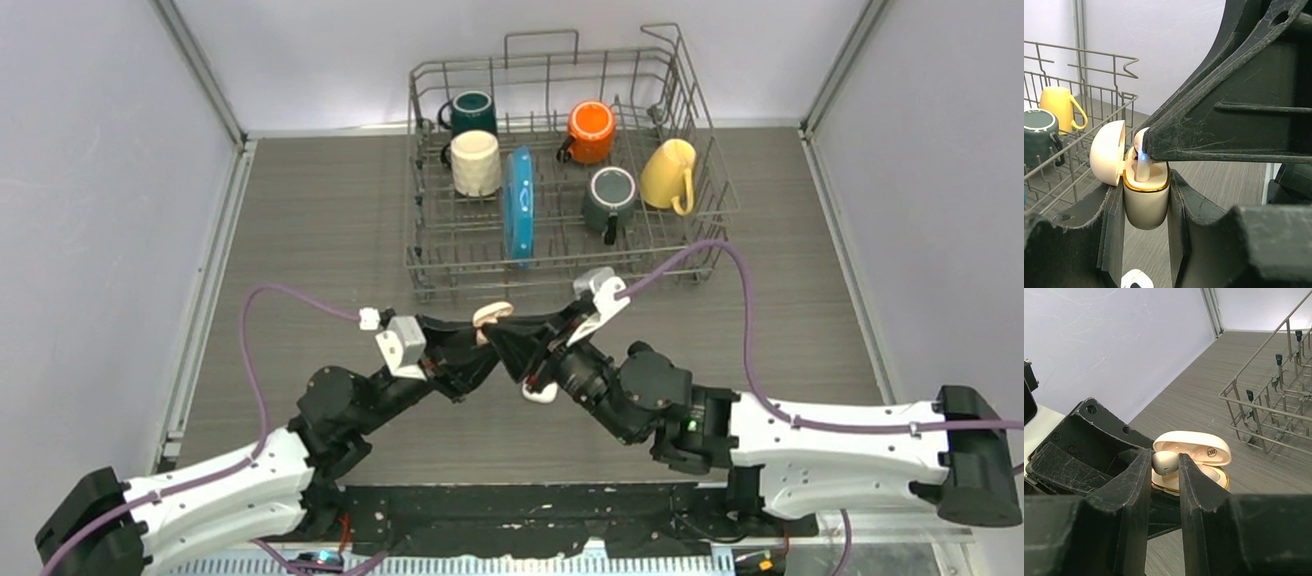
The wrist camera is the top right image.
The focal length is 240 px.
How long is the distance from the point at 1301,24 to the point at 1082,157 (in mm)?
510

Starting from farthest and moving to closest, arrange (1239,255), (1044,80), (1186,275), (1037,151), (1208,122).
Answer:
(1044,80) > (1037,151) > (1208,122) > (1186,275) > (1239,255)

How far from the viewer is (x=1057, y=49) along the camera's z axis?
2.552 feet

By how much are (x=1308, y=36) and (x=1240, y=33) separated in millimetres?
34

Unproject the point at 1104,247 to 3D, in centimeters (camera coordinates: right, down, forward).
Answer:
(-1.9, 3.1, 6.9)

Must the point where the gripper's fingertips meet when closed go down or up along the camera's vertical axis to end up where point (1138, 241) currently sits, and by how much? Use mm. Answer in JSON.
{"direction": "down", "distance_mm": 145}

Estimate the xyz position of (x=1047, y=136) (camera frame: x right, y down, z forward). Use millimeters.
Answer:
(-226, -15, 425)

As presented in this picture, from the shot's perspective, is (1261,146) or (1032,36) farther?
(1032,36)

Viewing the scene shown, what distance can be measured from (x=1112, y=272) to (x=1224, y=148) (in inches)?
2.62

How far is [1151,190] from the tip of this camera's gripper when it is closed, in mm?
46

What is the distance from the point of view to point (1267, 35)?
100 millimetres

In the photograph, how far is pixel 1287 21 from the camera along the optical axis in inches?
3.91

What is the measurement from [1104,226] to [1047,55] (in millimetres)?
838

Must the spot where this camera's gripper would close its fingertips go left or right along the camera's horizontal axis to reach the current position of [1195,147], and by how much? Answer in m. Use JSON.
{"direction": "right", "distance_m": 0.025}

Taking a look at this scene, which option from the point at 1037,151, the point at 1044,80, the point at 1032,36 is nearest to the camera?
the point at 1037,151

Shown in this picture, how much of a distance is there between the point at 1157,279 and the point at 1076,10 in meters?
0.852

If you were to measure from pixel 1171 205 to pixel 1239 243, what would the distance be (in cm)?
6.8

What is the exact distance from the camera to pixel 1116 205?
0.091 m

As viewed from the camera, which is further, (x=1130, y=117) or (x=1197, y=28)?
(x=1130, y=117)

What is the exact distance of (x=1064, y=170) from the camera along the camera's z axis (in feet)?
1.605

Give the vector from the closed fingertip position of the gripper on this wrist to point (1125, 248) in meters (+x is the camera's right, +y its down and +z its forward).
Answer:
(-0.055, 0.151, 0.227)

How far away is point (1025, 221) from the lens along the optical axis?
3.2cm

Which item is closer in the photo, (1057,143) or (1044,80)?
(1057,143)

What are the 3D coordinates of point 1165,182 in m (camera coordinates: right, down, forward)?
(-0.001, 0.018, 0.108)

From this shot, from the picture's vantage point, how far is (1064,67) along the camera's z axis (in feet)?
2.718

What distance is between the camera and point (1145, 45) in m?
0.767

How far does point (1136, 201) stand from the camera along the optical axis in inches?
4.17
